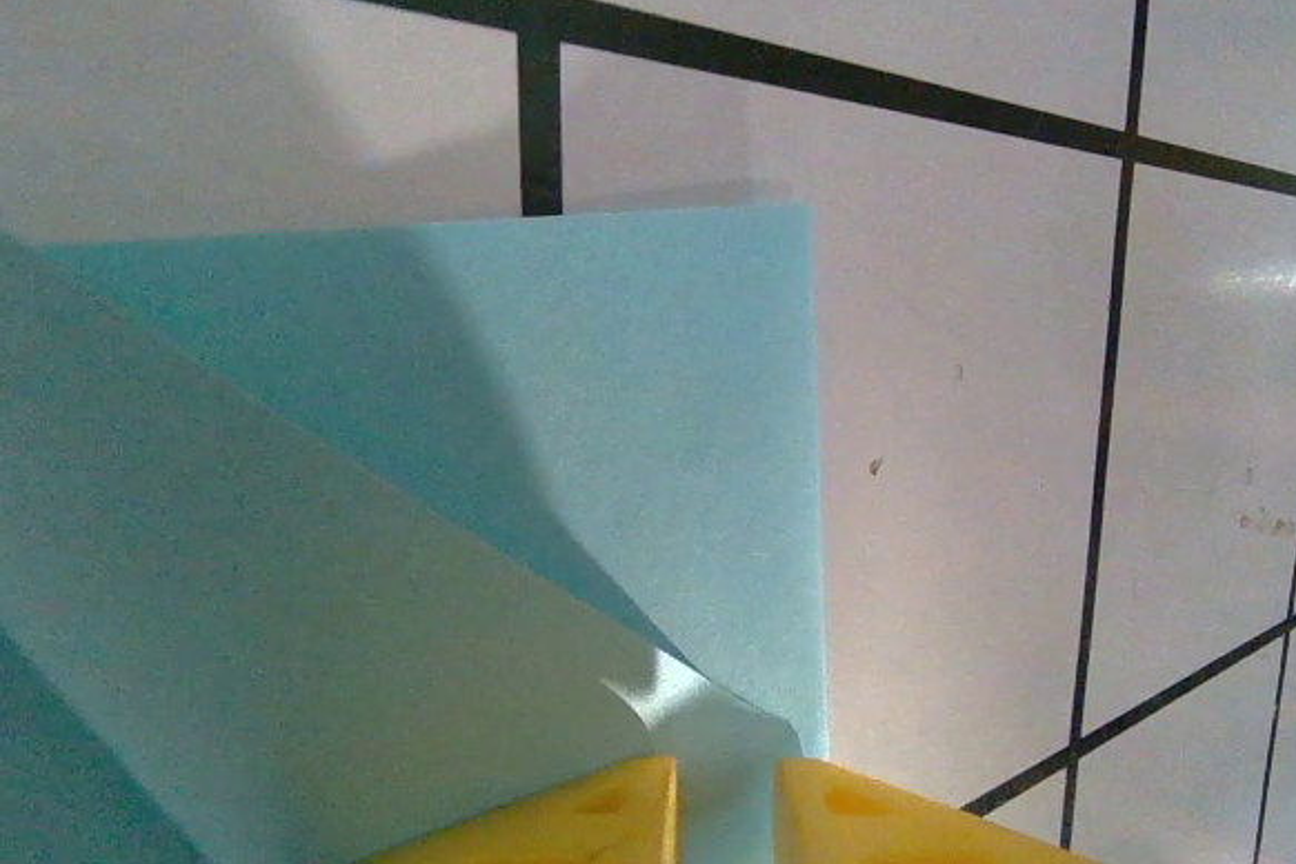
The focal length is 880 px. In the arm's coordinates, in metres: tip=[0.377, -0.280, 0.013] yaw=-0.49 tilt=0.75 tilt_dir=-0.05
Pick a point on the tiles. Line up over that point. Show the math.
Tiles: at (979, 385)
Spot straight below the gripper: (697, 784)
Error right in the image ≈ 0.048 m
Error up in the image ≈ 0.042 m
Image right, in the arm's axes = (cos(yaw), sin(yaw)) = (cos(-0.49), sin(-0.49)) = (0.882, -0.471)
Image up, in the arm's axes = (-sin(yaw), cos(yaw)) = (0.471, 0.882)
Move = error right × image right + error up × image up = 0.048 × (0.882, -0.471) + 0.042 × (0.471, 0.882) = (0.062, 0.014) m
Target = tip + move = (0.377, -0.280) + (0.062, 0.014) = (0.439, -0.266) m
Distance to move = √(0.062² + 0.014²) = 0.064 m
Already lined up (within 0.02 m)? 0.064 ≥ 0.02, so no
